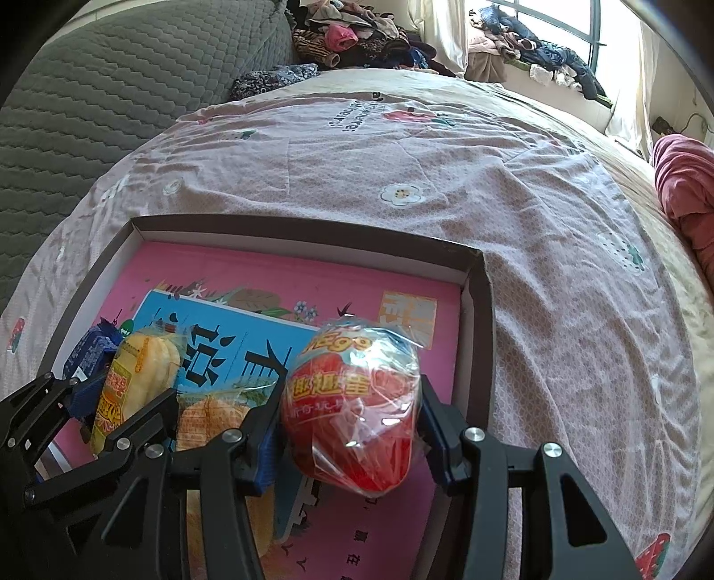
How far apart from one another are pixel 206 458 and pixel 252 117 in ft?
1.768

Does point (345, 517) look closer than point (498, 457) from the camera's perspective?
No

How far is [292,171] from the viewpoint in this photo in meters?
0.240

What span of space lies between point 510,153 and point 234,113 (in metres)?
0.542

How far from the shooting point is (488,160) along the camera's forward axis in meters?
0.239

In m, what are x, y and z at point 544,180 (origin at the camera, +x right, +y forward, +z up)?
(0.216, 0.230, 0.150)

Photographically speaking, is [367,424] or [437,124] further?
[437,124]

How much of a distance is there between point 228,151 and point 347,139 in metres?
0.162

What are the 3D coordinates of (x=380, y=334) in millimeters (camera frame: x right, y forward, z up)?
(9, 97, -8)

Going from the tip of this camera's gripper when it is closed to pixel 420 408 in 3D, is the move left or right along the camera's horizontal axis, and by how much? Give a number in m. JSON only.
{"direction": "right", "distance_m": 0.022}

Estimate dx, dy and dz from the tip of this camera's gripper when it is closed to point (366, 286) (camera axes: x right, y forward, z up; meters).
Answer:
(0.006, 0.036, 0.052)

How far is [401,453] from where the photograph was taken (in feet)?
0.243

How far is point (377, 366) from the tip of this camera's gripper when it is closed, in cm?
4.8

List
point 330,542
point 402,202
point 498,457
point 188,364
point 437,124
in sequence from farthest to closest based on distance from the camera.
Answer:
point 437,124, point 402,202, point 188,364, point 330,542, point 498,457

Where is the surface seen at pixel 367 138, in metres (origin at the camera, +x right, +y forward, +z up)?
(0.015, 0.278, 0.205)

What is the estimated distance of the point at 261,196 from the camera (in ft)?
0.732

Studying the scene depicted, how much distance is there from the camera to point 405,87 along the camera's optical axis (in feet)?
1.947

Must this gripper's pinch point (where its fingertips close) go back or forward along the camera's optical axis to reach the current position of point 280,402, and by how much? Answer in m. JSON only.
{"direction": "back", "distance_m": 0.036}

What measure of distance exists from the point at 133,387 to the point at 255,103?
620mm

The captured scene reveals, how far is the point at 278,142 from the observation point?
292mm

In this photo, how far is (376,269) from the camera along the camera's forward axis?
170 mm

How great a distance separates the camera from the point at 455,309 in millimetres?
151

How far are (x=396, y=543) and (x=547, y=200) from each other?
303mm

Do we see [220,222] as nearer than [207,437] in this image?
No

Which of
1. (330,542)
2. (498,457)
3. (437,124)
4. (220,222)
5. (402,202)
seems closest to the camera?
(498,457)

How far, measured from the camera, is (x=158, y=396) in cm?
10.9

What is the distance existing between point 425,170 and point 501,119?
35.7 cm
